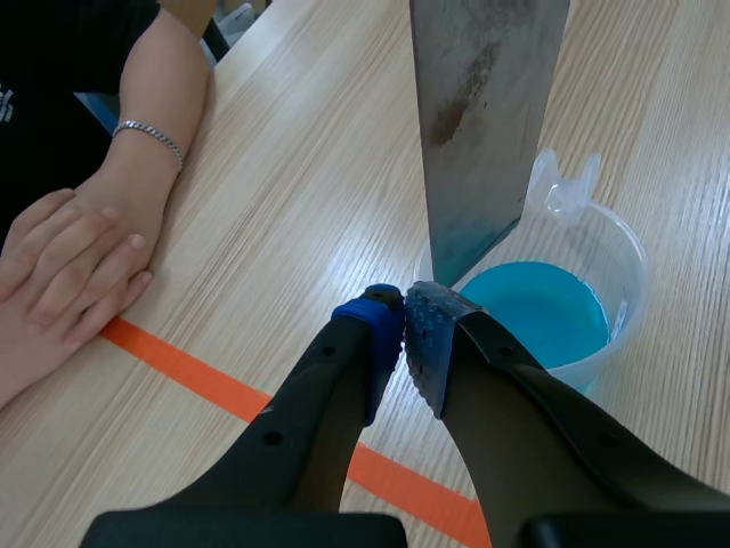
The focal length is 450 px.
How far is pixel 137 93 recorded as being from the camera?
1.463ft

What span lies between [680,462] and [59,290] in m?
0.390

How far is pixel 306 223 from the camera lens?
0.358 m

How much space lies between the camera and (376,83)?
16.77 inches

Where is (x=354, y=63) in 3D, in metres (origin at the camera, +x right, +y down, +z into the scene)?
(-0.015, -0.223, 0.454)

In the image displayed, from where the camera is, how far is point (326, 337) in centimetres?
9.5

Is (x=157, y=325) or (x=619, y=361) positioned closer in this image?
(x=619, y=361)

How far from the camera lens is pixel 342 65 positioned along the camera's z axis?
1.508 ft

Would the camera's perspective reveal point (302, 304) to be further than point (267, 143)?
No

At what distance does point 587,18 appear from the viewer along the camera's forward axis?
1.259ft

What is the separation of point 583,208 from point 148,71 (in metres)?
0.457

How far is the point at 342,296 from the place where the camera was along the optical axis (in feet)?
1.021

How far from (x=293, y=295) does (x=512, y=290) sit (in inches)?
6.05

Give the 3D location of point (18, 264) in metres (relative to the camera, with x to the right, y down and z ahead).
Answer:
(-0.247, -0.013, 0.314)

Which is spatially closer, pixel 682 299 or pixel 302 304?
pixel 682 299

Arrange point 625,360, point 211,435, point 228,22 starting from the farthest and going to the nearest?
point 228,22
point 211,435
point 625,360

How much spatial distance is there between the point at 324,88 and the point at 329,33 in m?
0.100

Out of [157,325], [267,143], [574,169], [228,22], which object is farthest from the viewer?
[228,22]

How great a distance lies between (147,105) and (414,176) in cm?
28.1

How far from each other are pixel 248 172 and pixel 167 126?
0.329 feet

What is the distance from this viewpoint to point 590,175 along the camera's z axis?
29.4 cm

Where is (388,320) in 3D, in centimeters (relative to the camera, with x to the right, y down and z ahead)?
(0.5, 0.9, 10.9)

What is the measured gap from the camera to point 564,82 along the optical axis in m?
0.353
